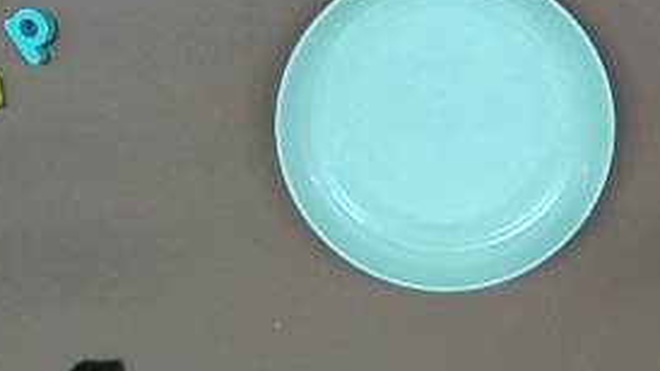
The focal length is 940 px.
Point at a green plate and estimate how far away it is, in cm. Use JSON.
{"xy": [444, 126], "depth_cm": 56.4}
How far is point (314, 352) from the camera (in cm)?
59.5
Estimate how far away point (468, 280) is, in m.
0.564
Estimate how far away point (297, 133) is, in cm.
55.8
